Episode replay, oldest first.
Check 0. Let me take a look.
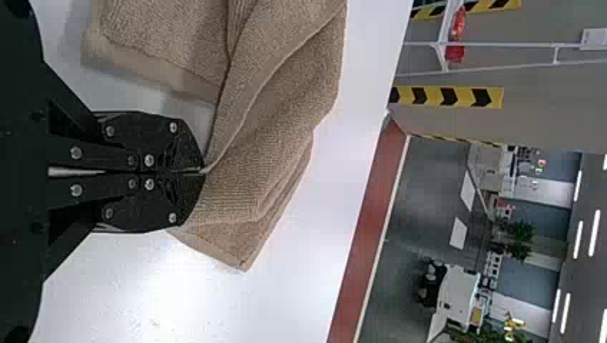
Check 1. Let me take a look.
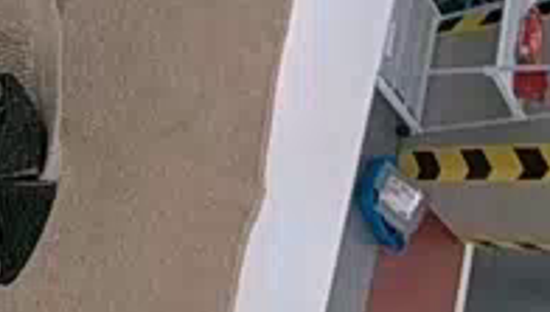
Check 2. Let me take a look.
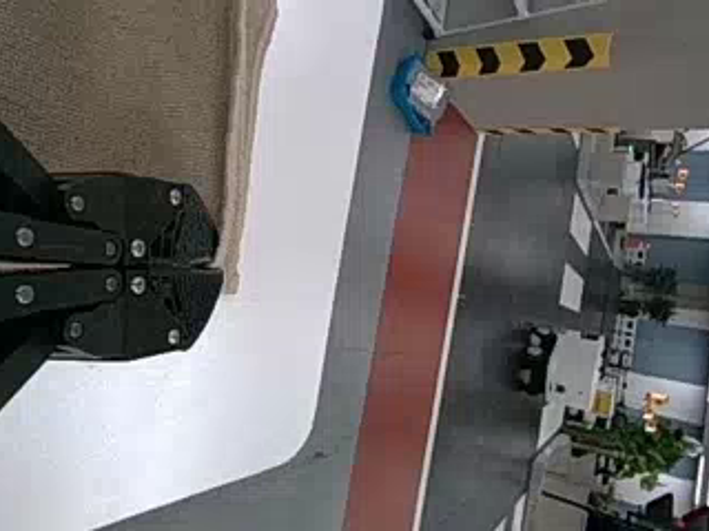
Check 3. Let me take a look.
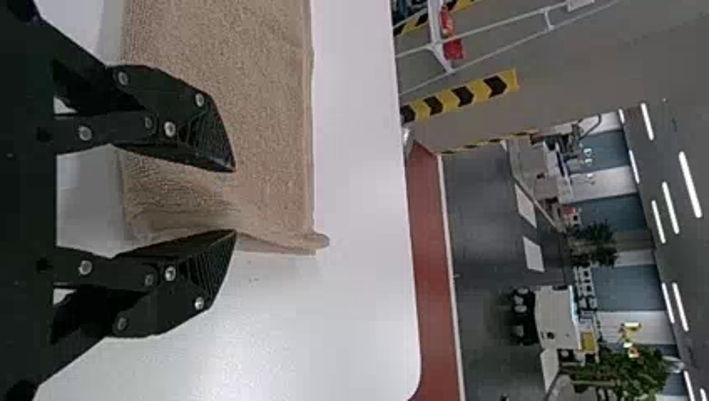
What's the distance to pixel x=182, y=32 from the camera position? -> Roughly 24.7 centimeters
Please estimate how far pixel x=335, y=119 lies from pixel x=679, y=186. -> Roughly 950.9 centimeters
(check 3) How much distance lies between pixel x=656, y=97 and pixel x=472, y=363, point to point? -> Roughly 230.8 centimeters
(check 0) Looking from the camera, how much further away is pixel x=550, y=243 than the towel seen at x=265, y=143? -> Roughly 1118.5 centimeters
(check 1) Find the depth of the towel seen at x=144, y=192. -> Roughly 33.1 centimeters
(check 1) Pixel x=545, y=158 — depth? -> Roughly 205.2 centimeters
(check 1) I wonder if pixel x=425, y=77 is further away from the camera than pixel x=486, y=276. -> No
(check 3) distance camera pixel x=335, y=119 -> Roughly 39.6 centimeters
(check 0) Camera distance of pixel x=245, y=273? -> Roughly 28.3 centimeters
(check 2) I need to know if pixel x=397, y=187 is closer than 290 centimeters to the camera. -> Yes
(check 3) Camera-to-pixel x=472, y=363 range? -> Roughly 298.4 centimeters
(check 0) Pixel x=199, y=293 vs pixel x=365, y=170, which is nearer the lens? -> Pixel x=199, y=293
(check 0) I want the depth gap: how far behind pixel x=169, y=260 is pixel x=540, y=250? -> Roughly 1138.2 centimeters
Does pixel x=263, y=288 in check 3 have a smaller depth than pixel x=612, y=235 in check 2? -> Yes
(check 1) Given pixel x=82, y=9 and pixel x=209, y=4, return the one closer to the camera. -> Pixel x=82, y=9
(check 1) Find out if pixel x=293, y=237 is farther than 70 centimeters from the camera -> No
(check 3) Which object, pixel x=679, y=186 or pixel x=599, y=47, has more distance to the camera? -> Pixel x=679, y=186
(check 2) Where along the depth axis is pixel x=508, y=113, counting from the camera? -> Roughly 247.9 centimeters
